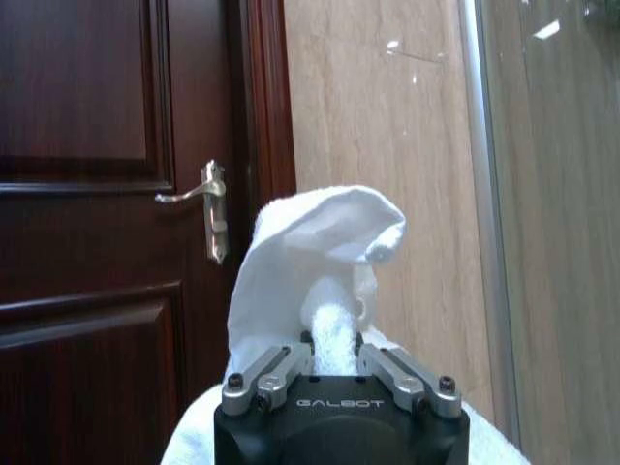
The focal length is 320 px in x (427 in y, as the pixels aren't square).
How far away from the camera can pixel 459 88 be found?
0.803 metres

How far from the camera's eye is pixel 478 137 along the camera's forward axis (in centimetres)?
79.8

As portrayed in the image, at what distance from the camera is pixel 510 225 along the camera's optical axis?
2.728ft

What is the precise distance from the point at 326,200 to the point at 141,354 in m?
0.507

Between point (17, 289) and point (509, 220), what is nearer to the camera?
point (17, 289)

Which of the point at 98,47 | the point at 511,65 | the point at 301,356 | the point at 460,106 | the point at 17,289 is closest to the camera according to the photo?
the point at 301,356

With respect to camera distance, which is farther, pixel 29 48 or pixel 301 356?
pixel 29 48

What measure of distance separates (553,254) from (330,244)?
1.011 metres

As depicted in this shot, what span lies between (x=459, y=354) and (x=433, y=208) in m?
0.262

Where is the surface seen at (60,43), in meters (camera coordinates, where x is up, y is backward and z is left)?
(0.238, -0.530, 0.424)

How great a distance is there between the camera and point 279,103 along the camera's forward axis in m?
0.571

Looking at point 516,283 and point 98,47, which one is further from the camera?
point 516,283

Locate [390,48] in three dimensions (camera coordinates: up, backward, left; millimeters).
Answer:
(312, -714, -172)

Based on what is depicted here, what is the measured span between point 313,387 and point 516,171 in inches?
36.75

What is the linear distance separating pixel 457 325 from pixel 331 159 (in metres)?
0.422

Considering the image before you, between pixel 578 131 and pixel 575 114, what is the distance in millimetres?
42

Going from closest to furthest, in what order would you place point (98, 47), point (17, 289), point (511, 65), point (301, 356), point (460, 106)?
1. point (301, 356)
2. point (17, 289)
3. point (98, 47)
4. point (460, 106)
5. point (511, 65)

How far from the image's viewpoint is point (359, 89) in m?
0.669

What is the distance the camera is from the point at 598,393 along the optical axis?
98.7 cm

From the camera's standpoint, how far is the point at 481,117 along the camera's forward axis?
79.7cm

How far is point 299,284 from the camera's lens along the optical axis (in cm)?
20.0

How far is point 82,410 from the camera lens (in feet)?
1.691

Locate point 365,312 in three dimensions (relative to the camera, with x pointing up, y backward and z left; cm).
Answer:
(-3.8, -20.2, -3.3)
